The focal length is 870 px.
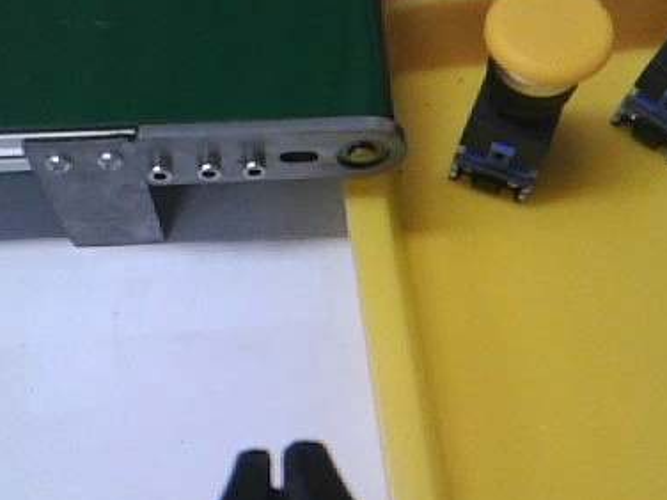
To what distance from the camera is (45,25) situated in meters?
0.270

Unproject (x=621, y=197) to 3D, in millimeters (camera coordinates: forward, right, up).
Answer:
(335, 107, 19)

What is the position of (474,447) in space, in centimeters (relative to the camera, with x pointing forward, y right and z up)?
(29.2, 4.7, -6.6)

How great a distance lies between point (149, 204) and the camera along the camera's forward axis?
292 mm

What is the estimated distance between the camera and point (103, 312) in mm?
307

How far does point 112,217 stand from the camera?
298 mm

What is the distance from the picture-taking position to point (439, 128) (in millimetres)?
345

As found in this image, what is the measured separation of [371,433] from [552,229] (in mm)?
102

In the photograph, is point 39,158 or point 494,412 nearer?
point 39,158

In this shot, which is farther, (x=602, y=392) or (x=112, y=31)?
(x=602, y=392)

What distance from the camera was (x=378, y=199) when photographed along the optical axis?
296 mm

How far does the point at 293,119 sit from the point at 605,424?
0.478 ft

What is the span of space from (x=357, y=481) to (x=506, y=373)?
0.208 ft

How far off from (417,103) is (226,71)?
0.105 metres

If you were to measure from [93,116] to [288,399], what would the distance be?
114mm

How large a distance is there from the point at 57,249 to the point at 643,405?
21.2cm

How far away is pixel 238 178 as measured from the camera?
27.2 centimetres

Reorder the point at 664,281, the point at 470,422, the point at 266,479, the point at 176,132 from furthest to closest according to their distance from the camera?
the point at 664,281, the point at 470,422, the point at 176,132, the point at 266,479

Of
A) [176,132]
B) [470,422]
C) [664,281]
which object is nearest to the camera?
[176,132]

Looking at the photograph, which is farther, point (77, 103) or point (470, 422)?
point (470, 422)

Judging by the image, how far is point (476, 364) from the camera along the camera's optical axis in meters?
0.304

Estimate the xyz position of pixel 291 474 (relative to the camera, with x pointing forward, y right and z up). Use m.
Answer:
(0.103, -0.005, -0.027)

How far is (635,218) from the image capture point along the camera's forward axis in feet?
1.086
